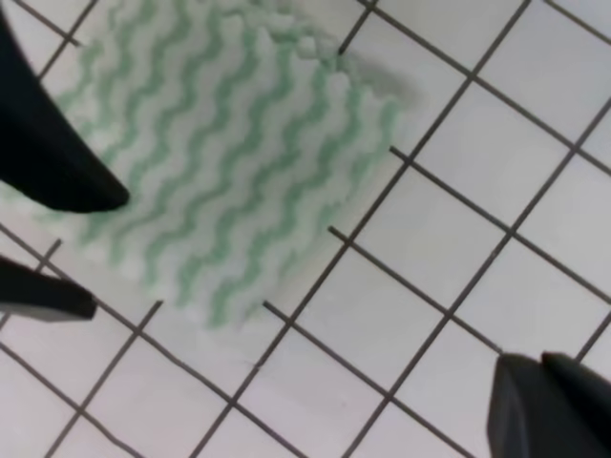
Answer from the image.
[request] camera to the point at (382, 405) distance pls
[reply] approx. 8.9 in
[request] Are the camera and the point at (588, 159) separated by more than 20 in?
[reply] no
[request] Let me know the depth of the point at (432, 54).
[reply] approx. 8.9 in
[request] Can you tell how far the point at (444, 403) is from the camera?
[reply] approx. 8.8 in
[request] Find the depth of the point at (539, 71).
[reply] approx. 8.8 in
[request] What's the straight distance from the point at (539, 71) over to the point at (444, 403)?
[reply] approx. 5.2 in
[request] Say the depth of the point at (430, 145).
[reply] approx. 8.8 in
